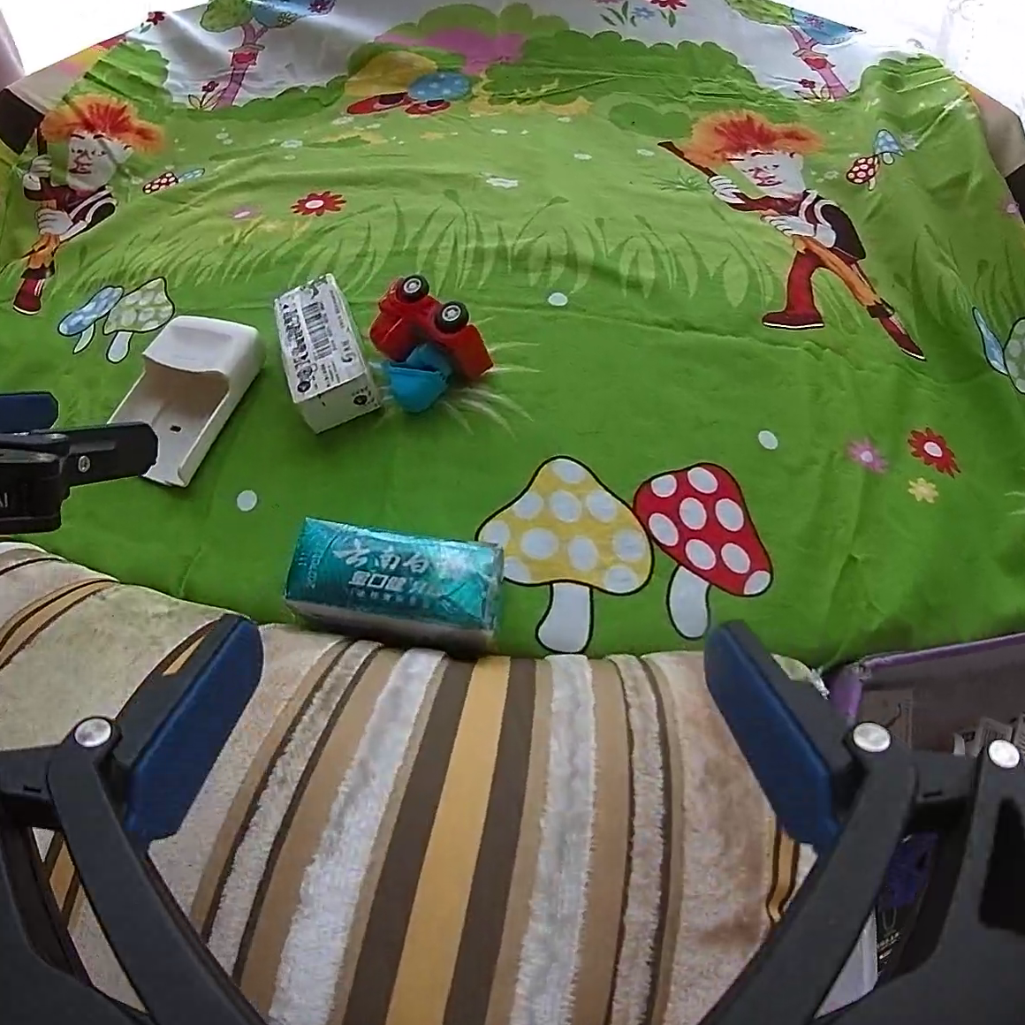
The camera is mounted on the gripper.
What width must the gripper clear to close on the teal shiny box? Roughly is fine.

Around 3 cm.

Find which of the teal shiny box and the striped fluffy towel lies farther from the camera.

The teal shiny box.

